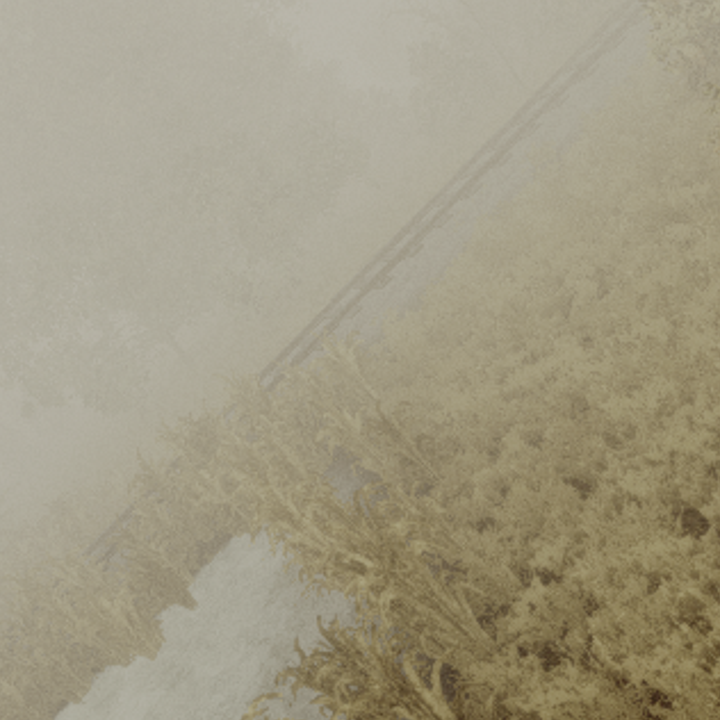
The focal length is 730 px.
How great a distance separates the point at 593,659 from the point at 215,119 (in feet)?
77.6

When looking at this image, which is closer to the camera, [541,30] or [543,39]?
[541,30]

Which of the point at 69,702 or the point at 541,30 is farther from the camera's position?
the point at 541,30

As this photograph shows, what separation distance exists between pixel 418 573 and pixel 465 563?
2.84 feet

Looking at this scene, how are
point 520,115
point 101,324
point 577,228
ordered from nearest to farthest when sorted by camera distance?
point 577,228 → point 520,115 → point 101,324

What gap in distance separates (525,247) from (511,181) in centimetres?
419

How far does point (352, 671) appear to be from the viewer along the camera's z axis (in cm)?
651

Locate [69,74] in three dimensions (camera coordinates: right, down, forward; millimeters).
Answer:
(-8435, -8187, 20866)

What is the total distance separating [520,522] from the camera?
756cm

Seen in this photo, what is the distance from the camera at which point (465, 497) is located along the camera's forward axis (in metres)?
8.88

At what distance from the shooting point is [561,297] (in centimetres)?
1161

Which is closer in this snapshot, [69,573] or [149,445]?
[69,573]

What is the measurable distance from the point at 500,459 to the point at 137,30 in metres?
18.1

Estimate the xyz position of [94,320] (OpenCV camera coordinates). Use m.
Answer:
(-11.55, -1.68, 30.76)

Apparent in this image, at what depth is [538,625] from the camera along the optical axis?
21.4 ft

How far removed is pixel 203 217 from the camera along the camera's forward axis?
23.3 m

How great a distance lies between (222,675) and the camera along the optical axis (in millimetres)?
10455

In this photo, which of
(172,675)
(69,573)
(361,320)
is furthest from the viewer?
(361,320)

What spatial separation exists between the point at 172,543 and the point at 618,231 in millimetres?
9693

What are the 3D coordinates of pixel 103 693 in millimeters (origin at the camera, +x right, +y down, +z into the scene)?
(-4818, 6256, 12915)

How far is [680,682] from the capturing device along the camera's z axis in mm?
5187

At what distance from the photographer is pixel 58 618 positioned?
1233cm
